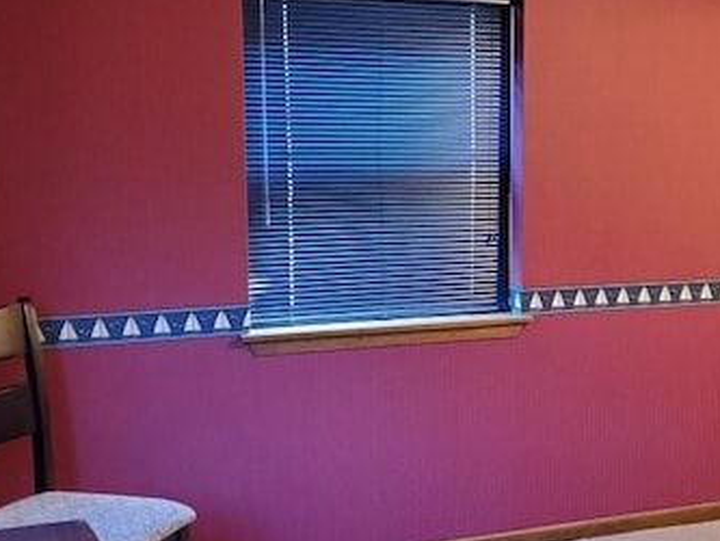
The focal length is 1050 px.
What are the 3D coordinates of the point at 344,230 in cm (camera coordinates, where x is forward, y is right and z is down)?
(330, -4, -12)

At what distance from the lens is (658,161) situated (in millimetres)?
3497

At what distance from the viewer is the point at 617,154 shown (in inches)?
136

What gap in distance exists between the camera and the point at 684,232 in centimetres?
356

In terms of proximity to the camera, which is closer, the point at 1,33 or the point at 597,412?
the point at 1,33

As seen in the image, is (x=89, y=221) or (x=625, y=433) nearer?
(x=89, y=221)

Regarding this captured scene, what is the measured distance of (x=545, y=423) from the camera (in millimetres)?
3503

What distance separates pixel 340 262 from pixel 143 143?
69 cm

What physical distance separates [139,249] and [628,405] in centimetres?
172

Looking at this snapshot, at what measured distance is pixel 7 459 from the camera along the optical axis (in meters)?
3.06

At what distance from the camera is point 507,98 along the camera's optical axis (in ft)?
11.2

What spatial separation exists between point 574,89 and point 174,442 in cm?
167

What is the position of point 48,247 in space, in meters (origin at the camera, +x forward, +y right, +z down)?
(3.01, -0.85, -0.06)

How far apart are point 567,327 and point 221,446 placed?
1187 mm

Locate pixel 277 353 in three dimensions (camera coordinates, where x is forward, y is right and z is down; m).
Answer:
(3.23, -0.24, 0.25)

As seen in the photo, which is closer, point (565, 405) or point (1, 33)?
point (1, 33)

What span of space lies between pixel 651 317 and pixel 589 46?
3.13 ft

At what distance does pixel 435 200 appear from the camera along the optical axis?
3.38m

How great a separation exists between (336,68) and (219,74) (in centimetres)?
36

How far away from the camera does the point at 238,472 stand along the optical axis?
127 inches

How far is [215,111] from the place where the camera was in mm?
3098
